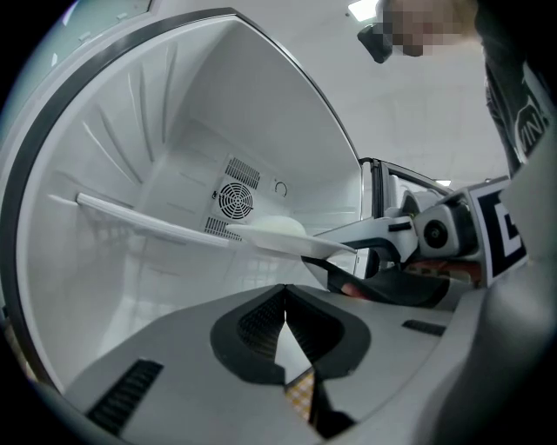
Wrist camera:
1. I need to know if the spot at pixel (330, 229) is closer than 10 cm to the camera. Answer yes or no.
No.
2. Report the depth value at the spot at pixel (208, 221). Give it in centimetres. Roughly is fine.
24
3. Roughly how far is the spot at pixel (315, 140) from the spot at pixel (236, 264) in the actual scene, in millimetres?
318
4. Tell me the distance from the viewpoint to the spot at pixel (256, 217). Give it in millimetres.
319
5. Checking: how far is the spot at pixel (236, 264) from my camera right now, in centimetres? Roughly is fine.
29
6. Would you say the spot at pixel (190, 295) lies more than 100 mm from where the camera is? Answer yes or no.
Yes.
